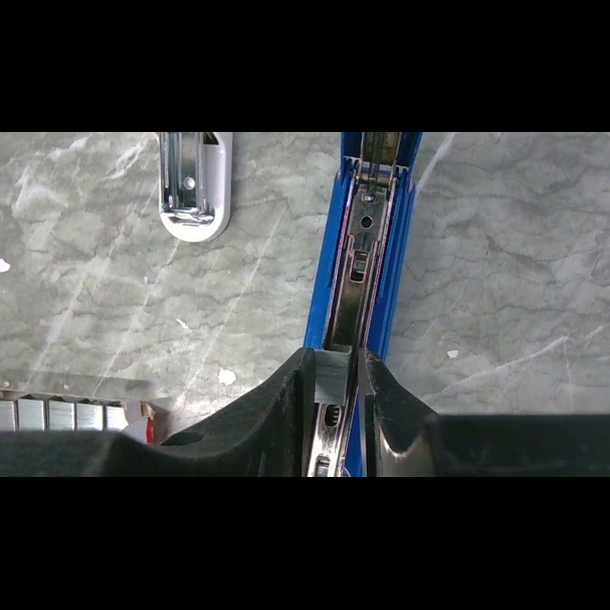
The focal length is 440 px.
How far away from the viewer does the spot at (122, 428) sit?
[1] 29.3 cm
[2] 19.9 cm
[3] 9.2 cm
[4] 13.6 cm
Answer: 2
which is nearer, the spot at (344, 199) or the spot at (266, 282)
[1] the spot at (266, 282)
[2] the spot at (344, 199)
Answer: 2
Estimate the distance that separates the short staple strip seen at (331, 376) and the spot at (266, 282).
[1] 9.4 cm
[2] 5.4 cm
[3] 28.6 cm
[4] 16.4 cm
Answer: 2
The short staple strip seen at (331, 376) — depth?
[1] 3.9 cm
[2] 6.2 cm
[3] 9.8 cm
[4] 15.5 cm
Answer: 4
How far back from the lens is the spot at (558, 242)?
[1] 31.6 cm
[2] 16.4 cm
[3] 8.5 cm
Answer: 2
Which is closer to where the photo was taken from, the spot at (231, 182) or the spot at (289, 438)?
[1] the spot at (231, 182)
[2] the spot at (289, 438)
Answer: 2
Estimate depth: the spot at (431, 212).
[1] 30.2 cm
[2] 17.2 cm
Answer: 2
